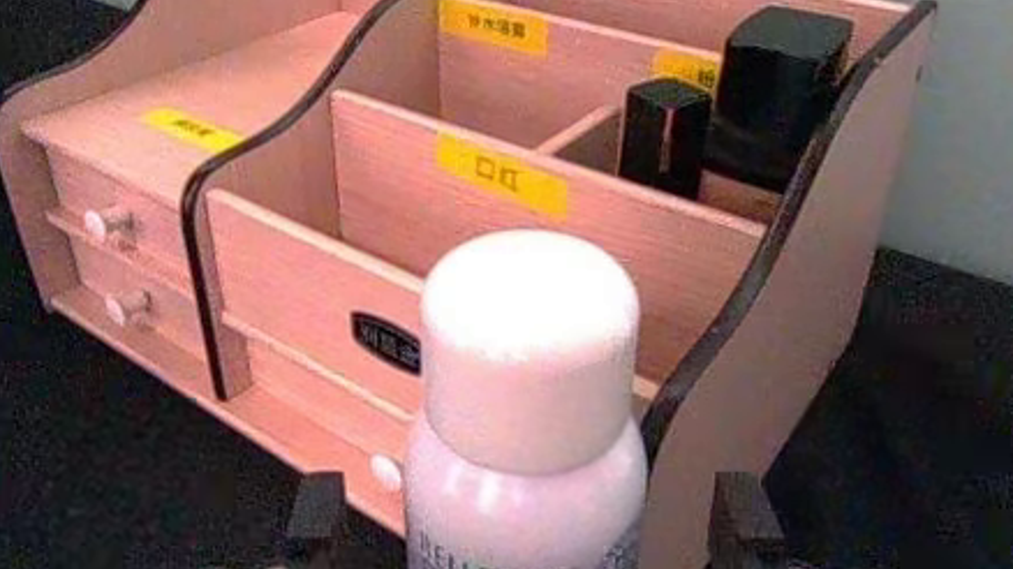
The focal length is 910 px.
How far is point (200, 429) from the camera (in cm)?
32.3
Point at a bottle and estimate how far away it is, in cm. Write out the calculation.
Position in the image: (526, 461)
Endpoints: (406, 466), (645, 458)
Apparent span = sqrt((645 - 406)**2 + (466 - 458)**2) = 239 px
Physical span ~ 4.1 cm
Distance = focal length * physical span / apparent span = 910 * 4.1 / 239 = 15.6 cm
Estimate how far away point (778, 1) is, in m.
0.322
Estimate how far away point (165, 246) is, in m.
0.323
